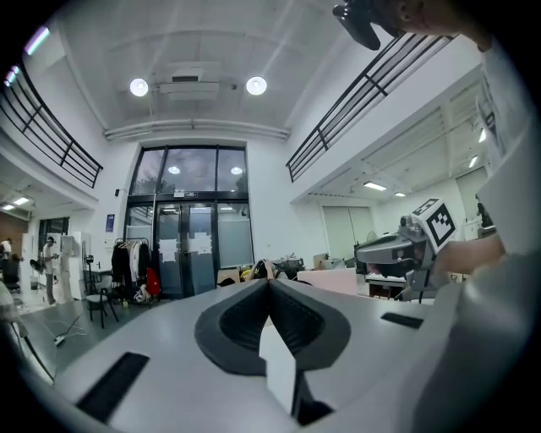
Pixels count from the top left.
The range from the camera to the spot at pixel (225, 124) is 3.3 meters.
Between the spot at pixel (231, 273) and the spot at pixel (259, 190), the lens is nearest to the spot at pixel (231, 273).
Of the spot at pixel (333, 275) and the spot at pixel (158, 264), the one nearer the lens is the spot at pixel (333, 275).
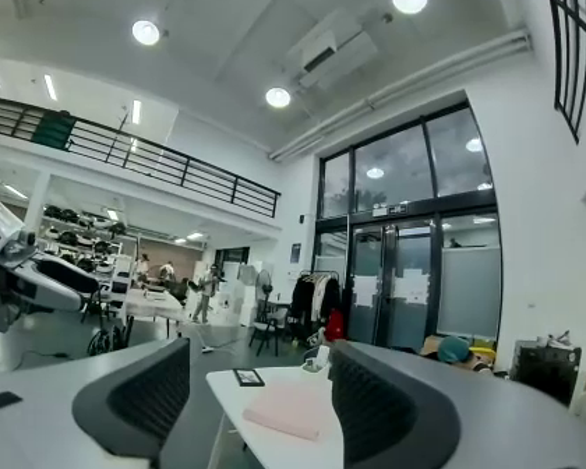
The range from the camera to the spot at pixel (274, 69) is 4.2 meters.
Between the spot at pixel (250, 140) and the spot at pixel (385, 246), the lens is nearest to the spot at pixel (385, 246).
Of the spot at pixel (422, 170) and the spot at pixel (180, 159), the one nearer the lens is the spot at pixel (422, 170).
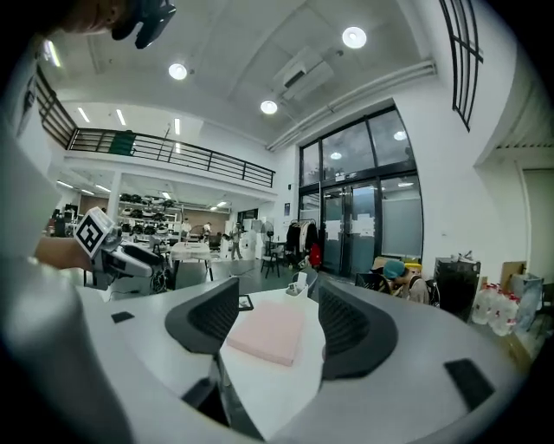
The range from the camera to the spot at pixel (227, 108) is 4.1 meters.
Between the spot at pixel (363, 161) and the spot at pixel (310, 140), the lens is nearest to the spot at pixel (363, 161).
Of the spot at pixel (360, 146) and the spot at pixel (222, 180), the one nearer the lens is the spot at pixel (360, 146).
